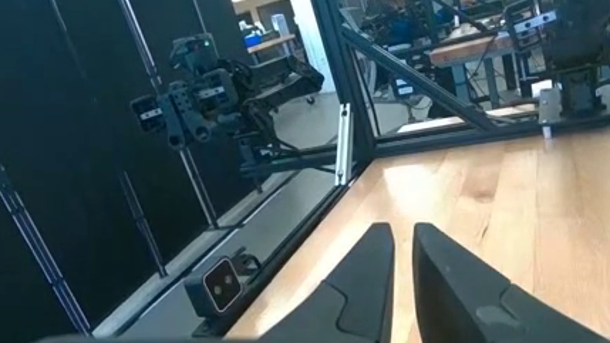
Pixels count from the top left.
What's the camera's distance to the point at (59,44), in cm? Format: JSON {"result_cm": 213.1}
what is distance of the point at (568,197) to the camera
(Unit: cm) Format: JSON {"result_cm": 47.6}
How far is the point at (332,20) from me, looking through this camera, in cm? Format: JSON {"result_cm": 76.4}
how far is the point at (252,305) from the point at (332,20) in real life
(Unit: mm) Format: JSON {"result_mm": 484}
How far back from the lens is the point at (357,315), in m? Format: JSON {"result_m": 0.064}
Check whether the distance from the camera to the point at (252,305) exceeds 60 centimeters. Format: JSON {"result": false}
